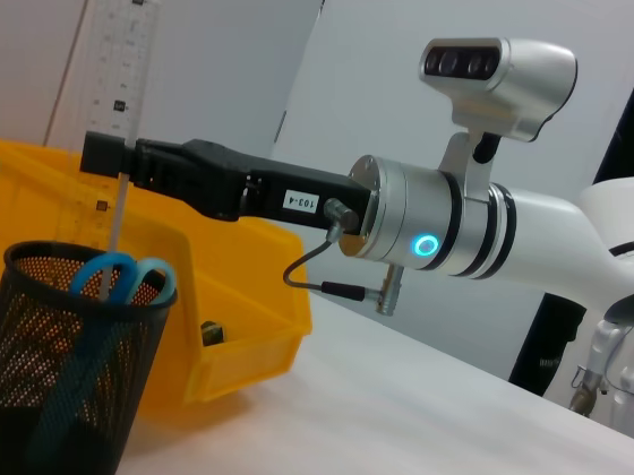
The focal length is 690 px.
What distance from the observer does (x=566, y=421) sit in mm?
717

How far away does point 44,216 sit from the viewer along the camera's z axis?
0.450 metres

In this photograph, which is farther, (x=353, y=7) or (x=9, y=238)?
(x=353, y=7)

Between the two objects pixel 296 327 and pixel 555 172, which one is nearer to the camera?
pixel 296 327

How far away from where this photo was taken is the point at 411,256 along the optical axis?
415 millimetres

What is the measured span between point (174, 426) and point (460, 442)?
249 millimetres

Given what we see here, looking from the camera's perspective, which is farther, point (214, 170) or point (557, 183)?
point (557, 183)

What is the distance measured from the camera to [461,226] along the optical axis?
413 mm

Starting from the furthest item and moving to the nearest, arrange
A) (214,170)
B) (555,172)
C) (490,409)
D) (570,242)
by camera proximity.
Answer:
(555,172) > (490,409) > (570,242) > (214,170)

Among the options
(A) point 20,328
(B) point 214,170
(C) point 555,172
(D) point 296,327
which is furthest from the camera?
(C) point 555,172

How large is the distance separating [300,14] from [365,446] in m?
0.534

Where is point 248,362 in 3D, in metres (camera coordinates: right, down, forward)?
(-0.044, 0.081, 0.448)

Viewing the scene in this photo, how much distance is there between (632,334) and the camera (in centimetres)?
210.1

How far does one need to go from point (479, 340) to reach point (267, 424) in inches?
18.81

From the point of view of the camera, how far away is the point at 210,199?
0.370 m

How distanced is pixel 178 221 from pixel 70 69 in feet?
0.465

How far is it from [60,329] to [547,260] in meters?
0.294

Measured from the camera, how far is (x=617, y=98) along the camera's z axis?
2.727 ft

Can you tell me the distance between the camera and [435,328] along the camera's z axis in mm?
896

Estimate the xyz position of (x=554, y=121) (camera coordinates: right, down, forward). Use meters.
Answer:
(0.285, -0.140, 0.840)

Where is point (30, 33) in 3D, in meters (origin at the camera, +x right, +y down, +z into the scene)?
(-0.200, -0.143, 0.480)

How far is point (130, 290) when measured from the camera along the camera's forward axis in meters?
0.312

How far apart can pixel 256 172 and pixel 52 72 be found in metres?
0.235
